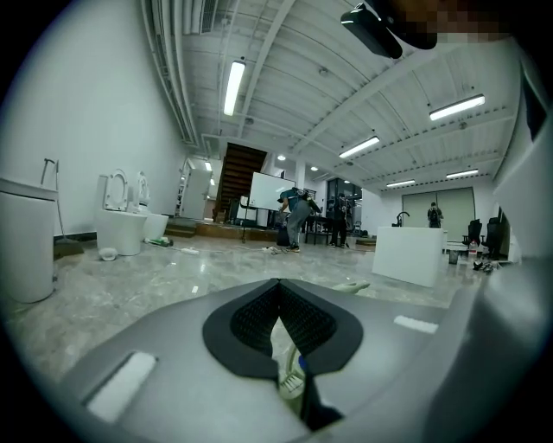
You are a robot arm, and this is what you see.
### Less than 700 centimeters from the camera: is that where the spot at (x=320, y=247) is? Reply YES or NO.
YES

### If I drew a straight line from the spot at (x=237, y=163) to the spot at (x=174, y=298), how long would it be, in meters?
about 4.144 meters

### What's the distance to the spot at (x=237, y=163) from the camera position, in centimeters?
about 391.6 centimeters

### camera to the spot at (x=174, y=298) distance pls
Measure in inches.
about 19.8 inches

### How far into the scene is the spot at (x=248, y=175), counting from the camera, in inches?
about 173.1 inches

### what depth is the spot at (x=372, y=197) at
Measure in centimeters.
about 579.7 centimeters

